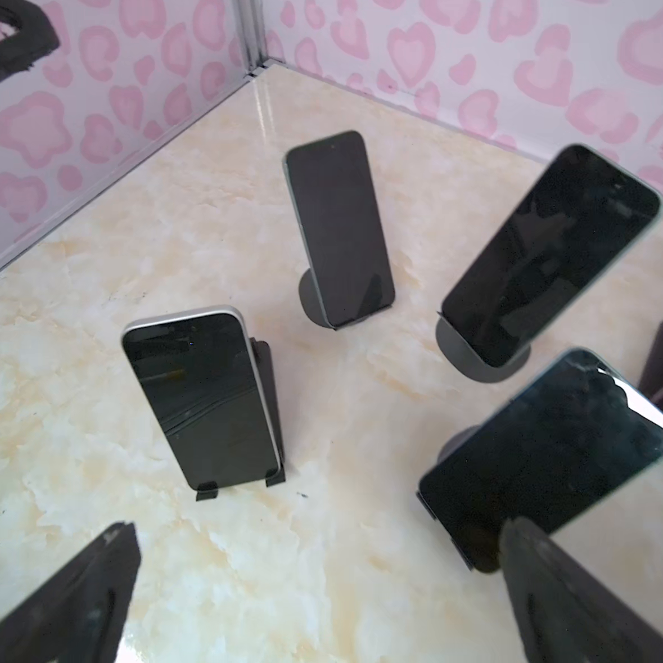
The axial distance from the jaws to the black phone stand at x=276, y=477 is 15.5 cm.
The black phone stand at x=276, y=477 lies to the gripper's left.
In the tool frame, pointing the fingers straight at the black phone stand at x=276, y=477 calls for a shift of 2.9 cm to the left and 14.5 cm down.
